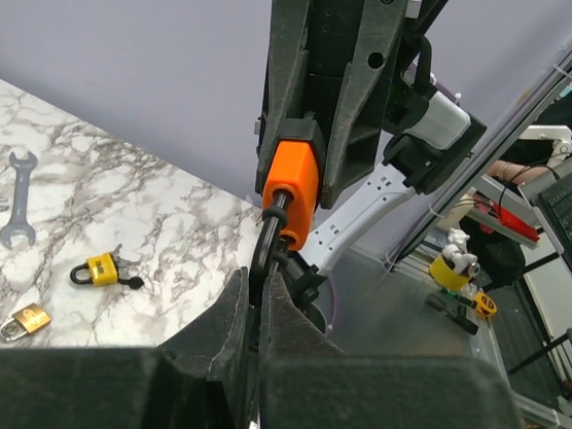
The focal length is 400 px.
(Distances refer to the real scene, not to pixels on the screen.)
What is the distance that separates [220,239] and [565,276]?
2.665m

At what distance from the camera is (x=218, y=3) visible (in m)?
0.733

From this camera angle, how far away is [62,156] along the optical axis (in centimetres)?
77.4

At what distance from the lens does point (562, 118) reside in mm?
1334

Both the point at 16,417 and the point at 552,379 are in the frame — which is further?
the point at 552,379

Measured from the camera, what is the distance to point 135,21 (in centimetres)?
77.4

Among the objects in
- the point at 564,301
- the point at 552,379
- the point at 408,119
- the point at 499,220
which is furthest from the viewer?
the point at 564,301

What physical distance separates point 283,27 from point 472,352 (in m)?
0.888

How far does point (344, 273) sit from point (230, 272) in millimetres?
271

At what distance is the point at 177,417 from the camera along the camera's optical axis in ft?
0.153

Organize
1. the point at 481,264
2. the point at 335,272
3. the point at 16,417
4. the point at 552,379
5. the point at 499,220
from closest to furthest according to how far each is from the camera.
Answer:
the point at 16,417 → the point at 335,272 → the point at 499,220 → the point at 481,264 → the point at 552,379

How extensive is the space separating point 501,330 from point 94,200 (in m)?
2.477

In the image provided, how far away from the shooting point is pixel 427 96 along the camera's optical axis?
37.7 centimetres

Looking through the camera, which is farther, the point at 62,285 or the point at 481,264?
the point at 481,264

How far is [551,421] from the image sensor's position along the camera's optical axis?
0.800 m

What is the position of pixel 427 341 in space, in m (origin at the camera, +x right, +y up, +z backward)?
(0.301, -0.270, -0.851)

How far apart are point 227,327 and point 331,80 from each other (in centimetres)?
18.1

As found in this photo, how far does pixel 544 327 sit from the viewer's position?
2587mm

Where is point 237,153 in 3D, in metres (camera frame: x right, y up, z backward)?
(-0.110, 0.135, -0.908)

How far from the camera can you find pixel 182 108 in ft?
2.838

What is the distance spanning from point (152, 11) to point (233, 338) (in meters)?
0.824

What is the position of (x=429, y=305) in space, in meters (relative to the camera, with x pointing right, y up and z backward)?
(0.336, -0.212, -0.940)

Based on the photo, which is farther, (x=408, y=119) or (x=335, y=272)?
(x=335, y=272)
